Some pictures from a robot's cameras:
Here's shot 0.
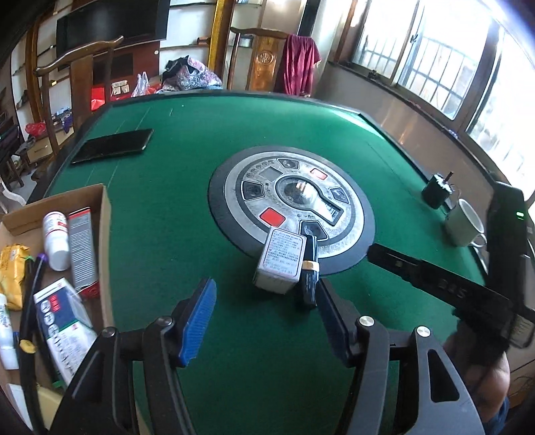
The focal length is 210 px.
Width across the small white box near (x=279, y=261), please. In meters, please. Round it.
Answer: 0.03
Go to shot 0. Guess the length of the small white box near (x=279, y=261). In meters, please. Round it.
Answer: 0.05
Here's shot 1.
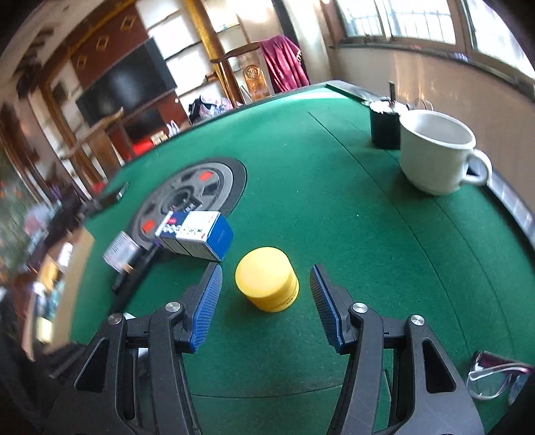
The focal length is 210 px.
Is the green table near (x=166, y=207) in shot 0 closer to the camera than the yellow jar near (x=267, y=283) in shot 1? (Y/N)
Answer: N.
